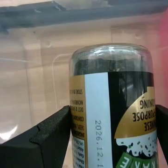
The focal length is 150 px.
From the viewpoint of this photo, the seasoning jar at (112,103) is 0.082 metres away.
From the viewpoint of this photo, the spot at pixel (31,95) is 0.198 metres away.
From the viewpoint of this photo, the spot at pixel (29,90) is 0.198 metres away.
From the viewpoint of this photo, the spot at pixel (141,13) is 0.181 metres away.
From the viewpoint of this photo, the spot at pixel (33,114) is 0.199 metres away.
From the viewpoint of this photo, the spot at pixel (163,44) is 0.180 metres away.
